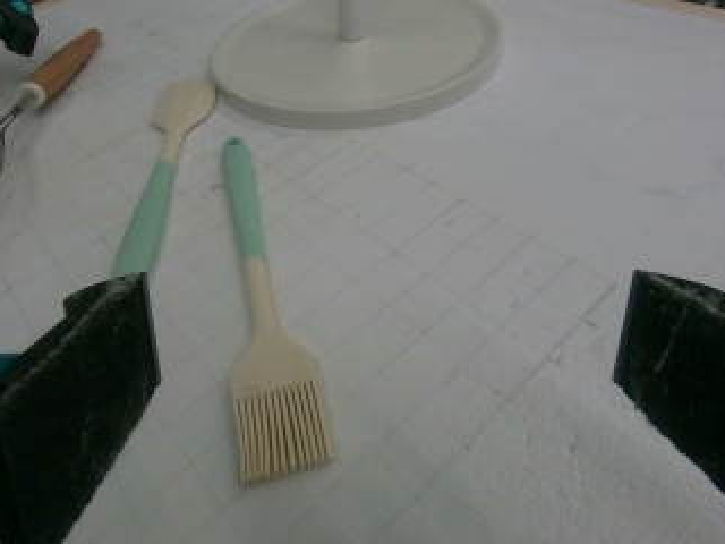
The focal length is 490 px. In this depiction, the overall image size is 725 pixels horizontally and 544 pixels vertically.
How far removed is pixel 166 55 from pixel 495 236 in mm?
314

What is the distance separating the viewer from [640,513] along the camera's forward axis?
0.483ft

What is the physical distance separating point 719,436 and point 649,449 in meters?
0.098

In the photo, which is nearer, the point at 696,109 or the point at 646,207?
the point at 646,207

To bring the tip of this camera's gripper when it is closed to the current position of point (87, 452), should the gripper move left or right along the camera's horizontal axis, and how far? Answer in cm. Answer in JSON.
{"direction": "left", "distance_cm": 4.1}

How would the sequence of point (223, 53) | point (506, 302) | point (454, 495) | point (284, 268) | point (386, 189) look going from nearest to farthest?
1. point (454, 495)
2. point (506, 302)
3. point (284, 268)
4. point (386, 189)
5. point (223, 53)

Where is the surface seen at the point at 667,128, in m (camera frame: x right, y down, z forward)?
(0.162, -0.077, 0.271)

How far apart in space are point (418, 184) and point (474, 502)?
0.504 ft

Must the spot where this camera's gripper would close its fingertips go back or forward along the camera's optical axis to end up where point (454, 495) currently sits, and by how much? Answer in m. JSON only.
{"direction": "forward", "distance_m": 0.041}

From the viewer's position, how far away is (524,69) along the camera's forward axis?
32.6 cm

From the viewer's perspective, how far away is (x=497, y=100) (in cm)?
30.2

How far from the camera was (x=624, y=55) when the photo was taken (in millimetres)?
327

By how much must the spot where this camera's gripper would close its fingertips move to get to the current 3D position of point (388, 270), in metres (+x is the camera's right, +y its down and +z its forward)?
(0.009, -0.007, 0.104)

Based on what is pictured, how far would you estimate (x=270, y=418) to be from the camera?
16.6cm

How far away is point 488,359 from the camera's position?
7.25 inches

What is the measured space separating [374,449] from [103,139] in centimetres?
26.7

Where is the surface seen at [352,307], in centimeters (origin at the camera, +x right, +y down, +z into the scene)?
(-0.5, 1.5, 20.5)

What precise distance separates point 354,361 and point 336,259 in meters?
0.054

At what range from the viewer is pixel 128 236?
23.7 cm

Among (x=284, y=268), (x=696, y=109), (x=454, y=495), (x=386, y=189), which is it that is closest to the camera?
(x=454, y=495)

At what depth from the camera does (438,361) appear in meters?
0.185

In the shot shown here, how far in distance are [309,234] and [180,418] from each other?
0.102 metres

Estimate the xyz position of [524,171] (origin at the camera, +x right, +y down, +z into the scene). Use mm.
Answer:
(82, -51, 256)

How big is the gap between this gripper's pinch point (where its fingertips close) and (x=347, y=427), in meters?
0.074

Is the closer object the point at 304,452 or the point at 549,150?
the point at 304,452

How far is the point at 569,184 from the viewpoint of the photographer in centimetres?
24.6

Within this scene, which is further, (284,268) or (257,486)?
(284,268)
